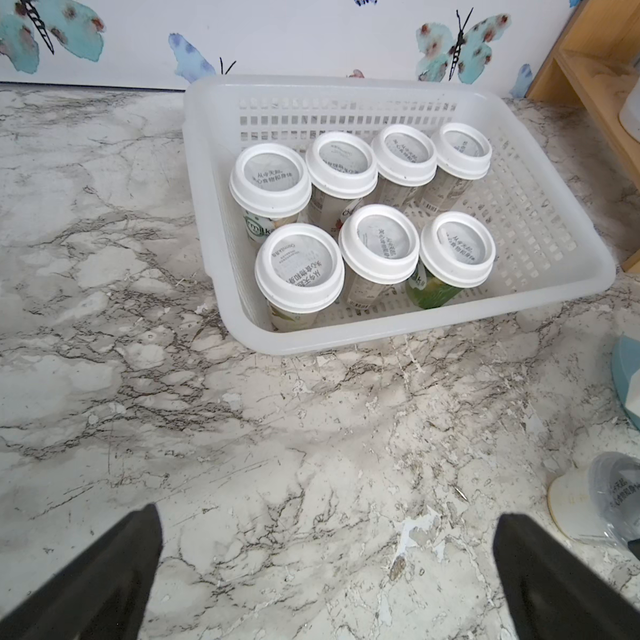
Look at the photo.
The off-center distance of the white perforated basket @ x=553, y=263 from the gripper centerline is 21.7 centimetres to the right.
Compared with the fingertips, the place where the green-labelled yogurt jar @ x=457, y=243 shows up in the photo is higher.
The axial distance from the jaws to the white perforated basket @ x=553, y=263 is 26.6 centimetres.
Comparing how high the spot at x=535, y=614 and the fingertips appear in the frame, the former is lower.
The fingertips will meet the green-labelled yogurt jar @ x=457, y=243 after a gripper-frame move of 11.9 centimetres to the right, 0.5 centimetres up and 25.6 centimetres forward.
